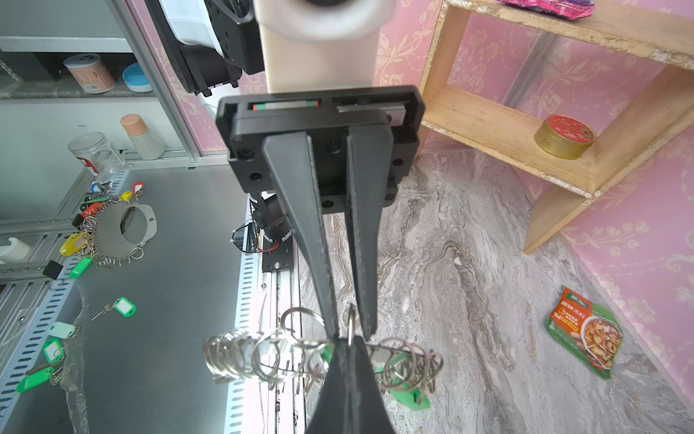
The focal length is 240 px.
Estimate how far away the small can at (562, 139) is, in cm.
54.1
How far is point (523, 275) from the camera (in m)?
0.596
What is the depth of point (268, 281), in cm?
54.3
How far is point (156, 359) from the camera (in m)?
0.445
